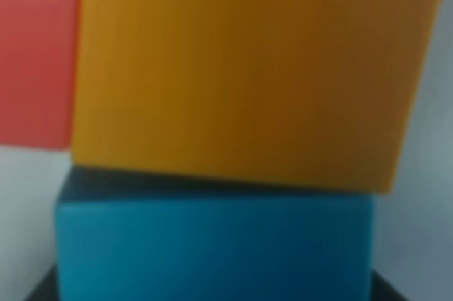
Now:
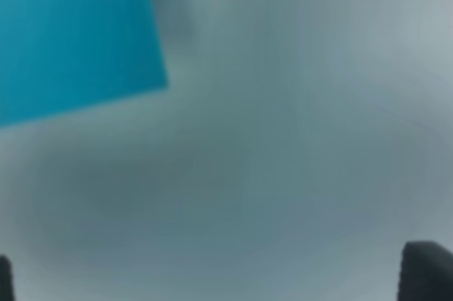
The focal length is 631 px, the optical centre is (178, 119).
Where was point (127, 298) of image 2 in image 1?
out of view
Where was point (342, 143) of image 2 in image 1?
out of view
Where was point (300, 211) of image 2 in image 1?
out of view
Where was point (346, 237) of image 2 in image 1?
out of view
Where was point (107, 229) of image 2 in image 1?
out of view
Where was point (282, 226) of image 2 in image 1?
out of view
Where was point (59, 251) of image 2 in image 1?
out of view
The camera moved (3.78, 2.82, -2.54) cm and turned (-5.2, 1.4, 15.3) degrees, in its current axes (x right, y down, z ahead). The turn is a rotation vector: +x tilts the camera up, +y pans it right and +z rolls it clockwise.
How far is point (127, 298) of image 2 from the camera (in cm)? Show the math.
Same point in image 1: out of view, so can't triangulate
Depth: about 18.7 cm
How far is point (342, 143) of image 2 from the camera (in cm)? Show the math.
Same point in image 1: out of view, so can't triangulate
Depth: about 17.9 cm
